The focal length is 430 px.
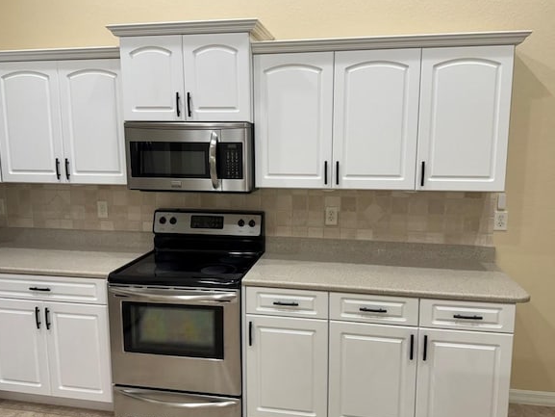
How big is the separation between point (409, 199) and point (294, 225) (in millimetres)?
703

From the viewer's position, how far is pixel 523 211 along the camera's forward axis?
7.95ft

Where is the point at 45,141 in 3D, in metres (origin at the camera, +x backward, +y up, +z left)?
(-2.57, 0.40, 1.37)

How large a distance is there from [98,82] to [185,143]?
0.65 meters

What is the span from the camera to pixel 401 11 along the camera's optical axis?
2.39m

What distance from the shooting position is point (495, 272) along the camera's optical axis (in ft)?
7.50

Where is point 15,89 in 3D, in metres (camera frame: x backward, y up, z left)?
(-2.55, 0.70, 1.54)

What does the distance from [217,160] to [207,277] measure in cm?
61

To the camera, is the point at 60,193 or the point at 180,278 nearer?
the point at 180,278

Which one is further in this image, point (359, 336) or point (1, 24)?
point (1, 24)

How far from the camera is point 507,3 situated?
2.28 m

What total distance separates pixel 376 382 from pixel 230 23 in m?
1.93

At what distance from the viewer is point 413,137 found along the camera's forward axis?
7.07 ft

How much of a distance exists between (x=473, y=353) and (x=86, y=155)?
2326 mm

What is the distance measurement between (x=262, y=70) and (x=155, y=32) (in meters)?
0.58

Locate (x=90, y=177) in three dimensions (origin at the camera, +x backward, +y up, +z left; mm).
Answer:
(-2553, 182, 1097)

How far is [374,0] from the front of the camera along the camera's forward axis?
241 cm

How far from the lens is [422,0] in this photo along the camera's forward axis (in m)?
2.36

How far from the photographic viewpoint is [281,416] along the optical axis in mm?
2261

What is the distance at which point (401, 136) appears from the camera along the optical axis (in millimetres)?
2169

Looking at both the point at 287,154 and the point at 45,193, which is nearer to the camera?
the point at 287,154
